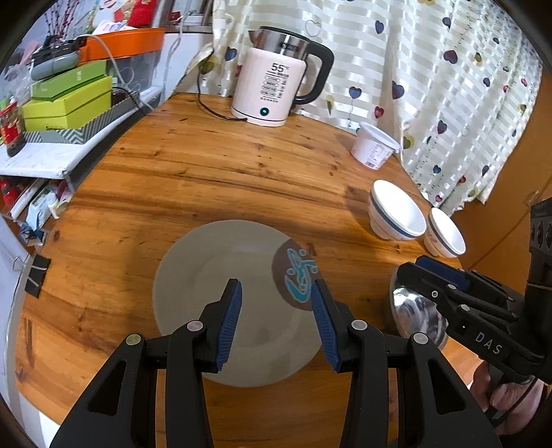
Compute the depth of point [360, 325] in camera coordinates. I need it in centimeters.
around 7.4 centimeters
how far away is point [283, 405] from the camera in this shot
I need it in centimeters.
around 13.8 centimeters
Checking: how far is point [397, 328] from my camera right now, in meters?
around 0.176 meters
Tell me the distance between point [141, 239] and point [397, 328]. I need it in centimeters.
around 28.6 centimeters
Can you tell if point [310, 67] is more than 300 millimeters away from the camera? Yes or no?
yes
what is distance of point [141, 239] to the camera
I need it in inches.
around 7.7 inches
